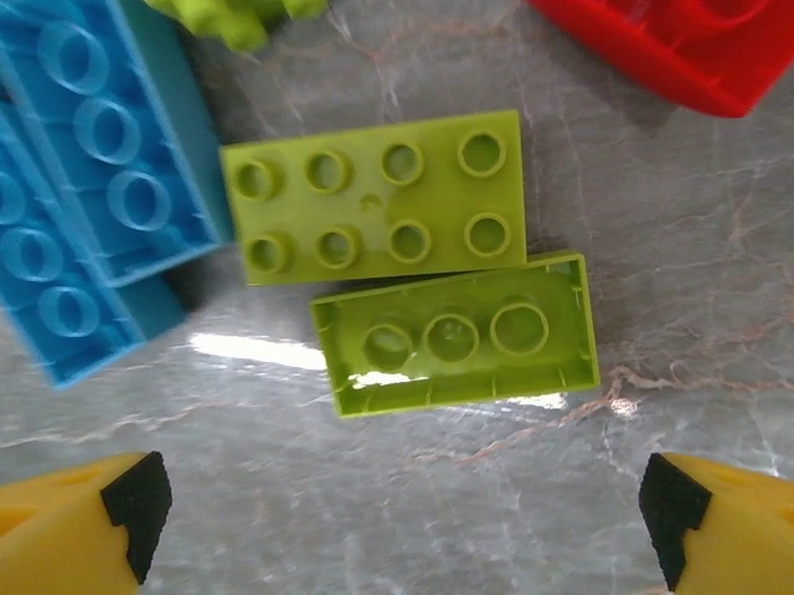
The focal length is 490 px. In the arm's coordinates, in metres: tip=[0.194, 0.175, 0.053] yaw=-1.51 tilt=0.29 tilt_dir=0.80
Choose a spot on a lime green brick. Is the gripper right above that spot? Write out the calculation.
Lime green brick: at (417, 197)
Where the gripper would land: (425, 412)
Error right in the image: about -0.001 m
Error up in the image: about 0.052 m
Image right, in the arm's axes = (cos(yaw), sin(yaw)) = (cos(-1.51), sin(-1.51)) = (0.061, -0.998)
Image up, in the arm's axes = (-sin(yaw), cos(yaw)) = (0.998, 0.061)
Move = error right * image right + error up * image up = -0.001 * (0.061, -0.998) + 0.052 * (0.998, 0.061) = (0.052, 0.004) m
Target = tip + move = (0.194, 0.175) + (0.052, 0.004) = (0.246, 0.179) m
Distance to move = sqrt(0.052^2 + 0.004^2) = 0.052 m
Lined up (within 0.02 m)? 0.052 >= 0.02, so no
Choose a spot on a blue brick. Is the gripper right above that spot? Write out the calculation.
Blue brick: at (97, 77)
Where the gripper would land: (425, 412)
Error right in the image: about -0.071 m
Error up in the image: about 0.077 m
Image right, in the arm's axes = (cos(yaw), sin(yaw)) = (cos(-1.51), sin(-1.51)) = (0.061, -0.998)
Image up, in the arm's axes = (-sin(yaw), cos(yaw)) = (0.998, 0.061)
Move = error right * image right + error up * image up = -0.071 * (0.061, -0.998) + 0.077 * (0.998, 0.061) = (0.073, 0.076) m
Target = tip + move = (0.194, 0.175) + (0.073, 0.076) = (0.267, 0.251) m
Distance to move = sqrt(0.073^2 + 0.076^2) = 0.105 m
Lined up (within 0.02 m)? 0.105 >= 0.02, so no
